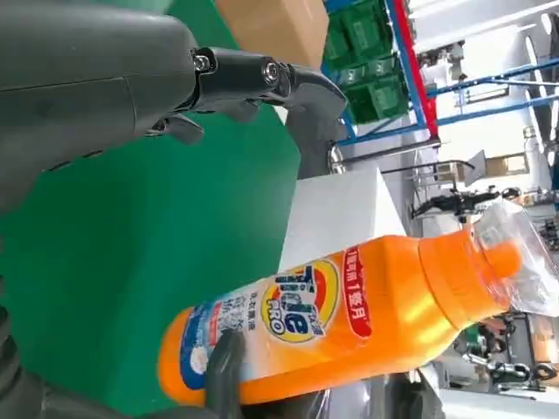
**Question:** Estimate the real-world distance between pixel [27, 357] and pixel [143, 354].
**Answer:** 13.0 centimetres

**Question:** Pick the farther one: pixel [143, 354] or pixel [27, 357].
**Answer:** pixel [143, 354]

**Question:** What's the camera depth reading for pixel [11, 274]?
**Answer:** 29.0 centimetres

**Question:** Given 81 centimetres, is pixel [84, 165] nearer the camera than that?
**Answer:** yes

